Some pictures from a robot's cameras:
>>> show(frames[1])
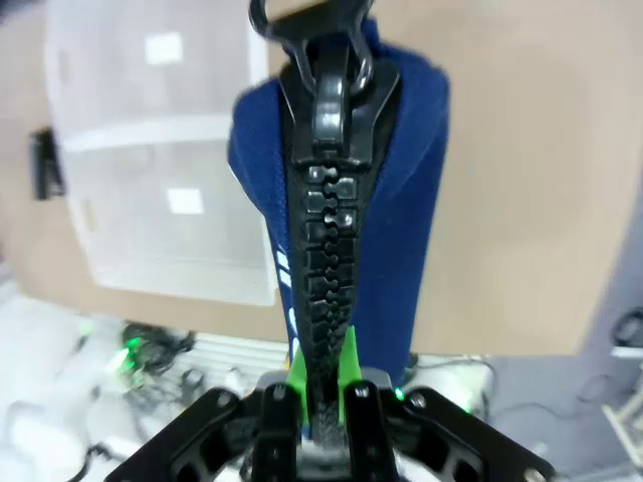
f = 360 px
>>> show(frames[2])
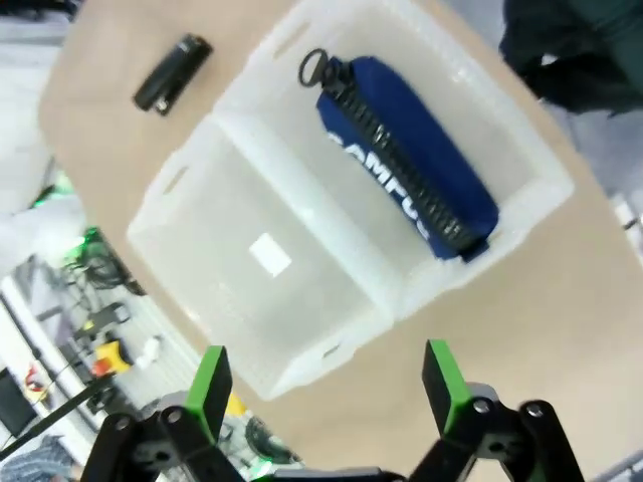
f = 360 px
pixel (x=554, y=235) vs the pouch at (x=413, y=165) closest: pouch at (x=413, y=165)
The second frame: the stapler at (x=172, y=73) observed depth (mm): 386
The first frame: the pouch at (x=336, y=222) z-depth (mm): 89
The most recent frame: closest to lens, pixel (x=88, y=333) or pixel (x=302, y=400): pixel (x=302, y=400)
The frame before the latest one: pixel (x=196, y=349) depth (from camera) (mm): 809
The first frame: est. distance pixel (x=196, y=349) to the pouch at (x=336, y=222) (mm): 820
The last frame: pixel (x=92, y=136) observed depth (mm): 507
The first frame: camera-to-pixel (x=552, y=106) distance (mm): 344
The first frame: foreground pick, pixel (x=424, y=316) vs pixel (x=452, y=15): pixel (x=452, y=15)
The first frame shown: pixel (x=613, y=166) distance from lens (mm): 356
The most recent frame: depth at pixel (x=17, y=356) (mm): 956
